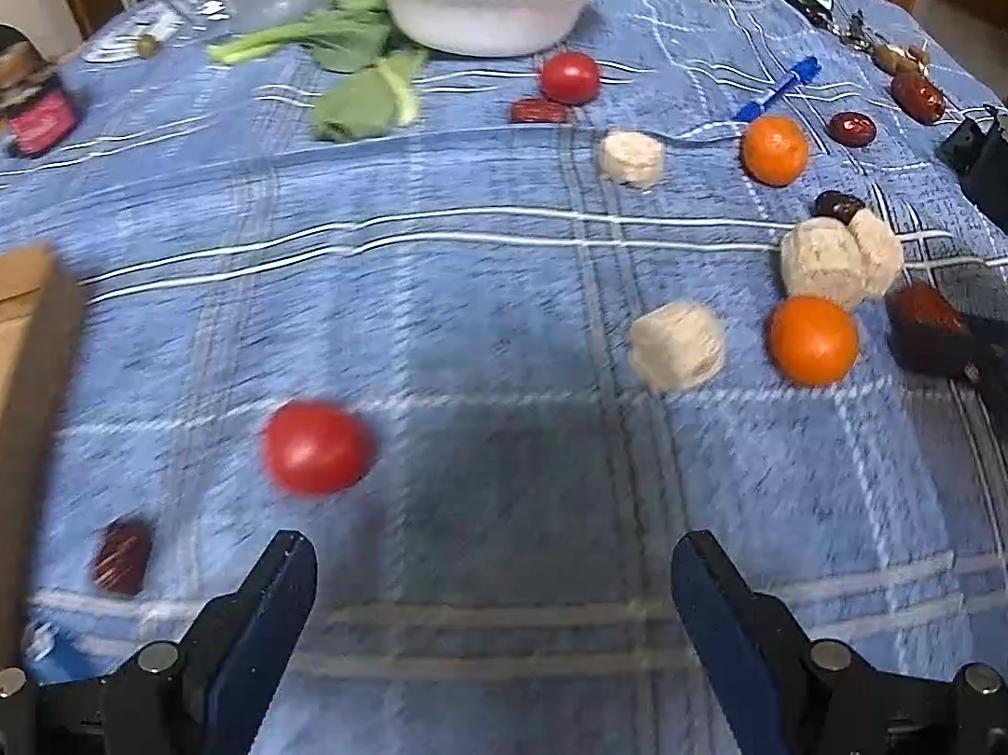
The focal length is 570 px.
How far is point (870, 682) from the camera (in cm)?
6.0
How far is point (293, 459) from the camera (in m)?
0.16
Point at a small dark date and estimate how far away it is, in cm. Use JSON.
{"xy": [123, 556], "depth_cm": 14.9}
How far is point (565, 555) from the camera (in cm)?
16.0
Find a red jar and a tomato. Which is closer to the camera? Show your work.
Red jar: pixel (42, 112), depth ≈ 28.5 cm
Tomato: pixel (317, 447), depth ≈ 15.8 cm
Compare the depths: 15.8 < 28.5
Closer to the camera: tomato
